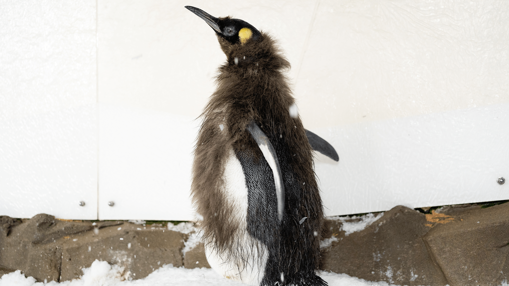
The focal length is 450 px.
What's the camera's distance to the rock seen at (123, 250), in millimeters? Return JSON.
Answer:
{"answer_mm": 1359}
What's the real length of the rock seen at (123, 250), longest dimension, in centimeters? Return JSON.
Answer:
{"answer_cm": 37.0}
